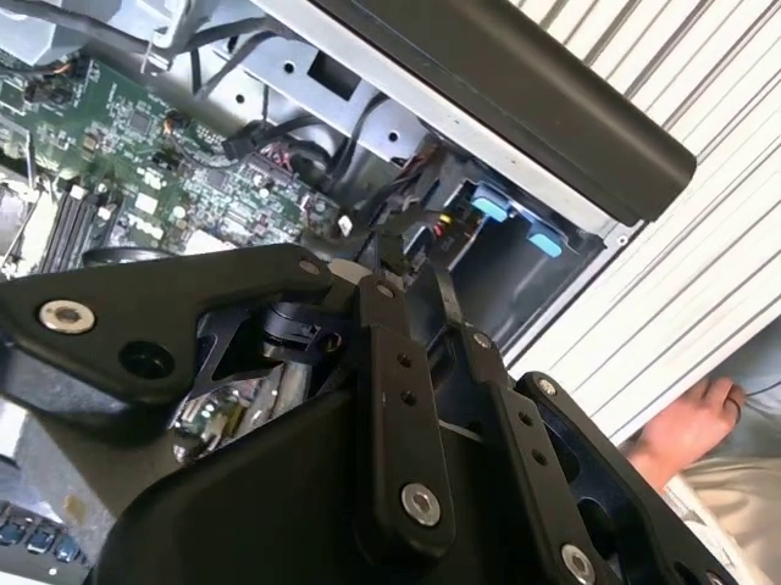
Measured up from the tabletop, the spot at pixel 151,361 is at 29.6 centimetres.
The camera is 35.3 centimetres above the tabletop.
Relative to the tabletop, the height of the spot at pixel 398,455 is 30.4 centimetres.
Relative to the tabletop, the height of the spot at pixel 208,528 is 31.7 centimetres.
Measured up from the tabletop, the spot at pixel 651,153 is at 16.7 centimetres.
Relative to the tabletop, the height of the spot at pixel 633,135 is 16.6 centimetres.
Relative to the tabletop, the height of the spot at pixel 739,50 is 0.0 centimetres.
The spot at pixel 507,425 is 29.0 centimetres above the tabletop.
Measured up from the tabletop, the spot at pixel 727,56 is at 0.0 centimetres.
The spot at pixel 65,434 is 30.6 centimetres above the tabletop.
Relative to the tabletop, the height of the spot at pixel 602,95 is 16.2 centimetres.
